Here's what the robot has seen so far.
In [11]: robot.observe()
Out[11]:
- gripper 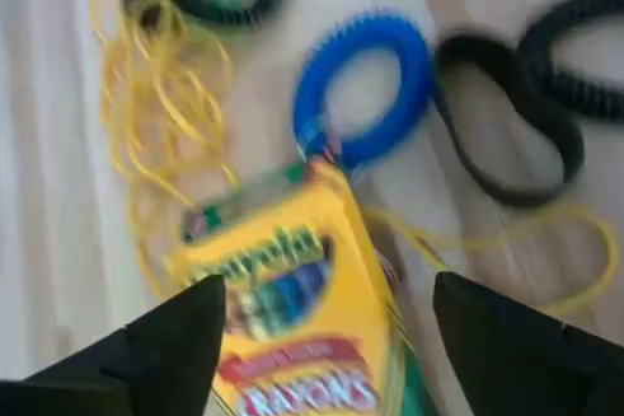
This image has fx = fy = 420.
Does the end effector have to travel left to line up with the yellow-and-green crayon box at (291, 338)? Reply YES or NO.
YES
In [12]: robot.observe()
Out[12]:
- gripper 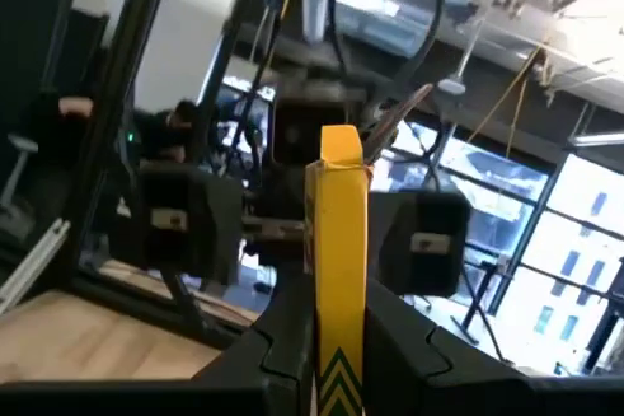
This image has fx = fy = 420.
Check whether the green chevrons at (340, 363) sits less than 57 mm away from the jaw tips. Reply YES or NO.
YES
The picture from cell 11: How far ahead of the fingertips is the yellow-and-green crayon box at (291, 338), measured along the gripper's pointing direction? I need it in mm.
27 mm
